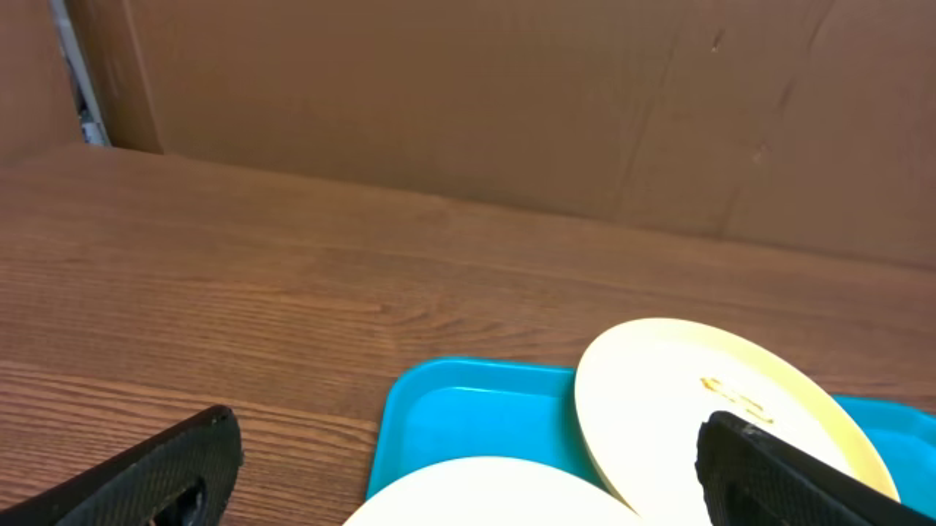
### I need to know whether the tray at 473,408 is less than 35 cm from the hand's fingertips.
yes

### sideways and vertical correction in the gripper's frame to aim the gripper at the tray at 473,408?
0.2 cm to the right and 15.2 cm down

